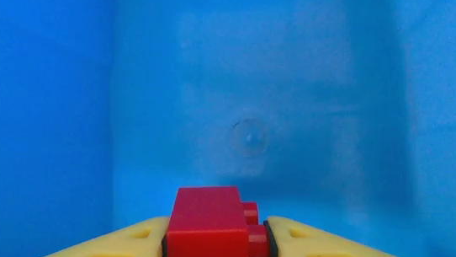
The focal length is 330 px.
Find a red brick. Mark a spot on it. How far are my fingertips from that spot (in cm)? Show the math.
Where the fingertips would meet: at (221, 231), depth ≈ 9.3 cm
Red brick: at (208, 246), depth ≈ 7.4 cm
Forward = object depth - fingertip depth = 7.4 - 9.3 = -1.9 cm
Right of the fingertips ≈ -0.3 cm
Down from the fingertips ≈ -0.4 cm
Total distance = √(forward² + right² + down²) = √((-1.9)² + (-0.3)² + (-0.4)²) = 2.0 cm
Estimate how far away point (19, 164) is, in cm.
10.7
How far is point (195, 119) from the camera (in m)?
0.15
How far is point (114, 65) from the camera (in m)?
0.16
